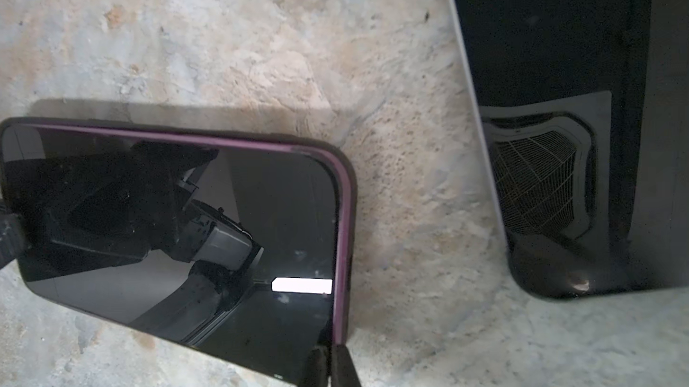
Measured left/right from the fingertips, the phone at pixel (178, 223) sits 48mm to the left.
To line up on the phone at pixel (178, 223), the camera view shows the gripper should go up.
For the fingertips to be even with the phone at pixel (178, 223), the arm must advance 32mm.
